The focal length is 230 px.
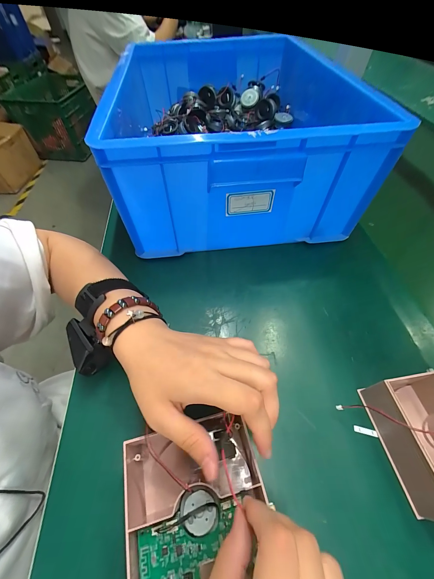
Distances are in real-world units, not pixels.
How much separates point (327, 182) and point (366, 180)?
50 millimetres

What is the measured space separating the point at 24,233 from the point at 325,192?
35.9 centimetres

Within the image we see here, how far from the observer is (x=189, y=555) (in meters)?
0.16

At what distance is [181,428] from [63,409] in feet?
0.89

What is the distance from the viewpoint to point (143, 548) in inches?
6.50

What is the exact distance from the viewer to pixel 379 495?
8.10 inches

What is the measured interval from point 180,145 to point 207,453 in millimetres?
260

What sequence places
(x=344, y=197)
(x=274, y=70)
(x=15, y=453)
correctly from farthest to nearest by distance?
(x=274, y=70) > (x=344, y=197) > (x=15, y=453)

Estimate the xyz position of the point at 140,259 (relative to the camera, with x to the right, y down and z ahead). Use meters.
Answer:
(-0.115, -0.046, 0.354)

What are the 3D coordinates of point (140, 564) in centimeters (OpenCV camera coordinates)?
(-5.2, 18.9, 16.1)

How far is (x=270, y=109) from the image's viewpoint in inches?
18.81

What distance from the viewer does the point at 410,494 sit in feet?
0.67

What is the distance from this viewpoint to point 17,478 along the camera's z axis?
18.5 cm

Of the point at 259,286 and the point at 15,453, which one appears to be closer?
the point at 15,453

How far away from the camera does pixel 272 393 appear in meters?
0.17

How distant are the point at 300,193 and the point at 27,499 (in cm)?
41.6

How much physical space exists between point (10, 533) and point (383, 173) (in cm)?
49.5

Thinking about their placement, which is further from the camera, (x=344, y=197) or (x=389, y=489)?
(x=344, y=197)

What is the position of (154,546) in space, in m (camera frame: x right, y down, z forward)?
(-0.044, 0.182, 0.165)

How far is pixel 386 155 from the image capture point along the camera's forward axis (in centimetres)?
26.7

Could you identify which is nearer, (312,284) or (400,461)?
(400,461)

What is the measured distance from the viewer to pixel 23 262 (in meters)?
0.23

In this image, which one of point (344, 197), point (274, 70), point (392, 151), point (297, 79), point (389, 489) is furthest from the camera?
point (274, 70)
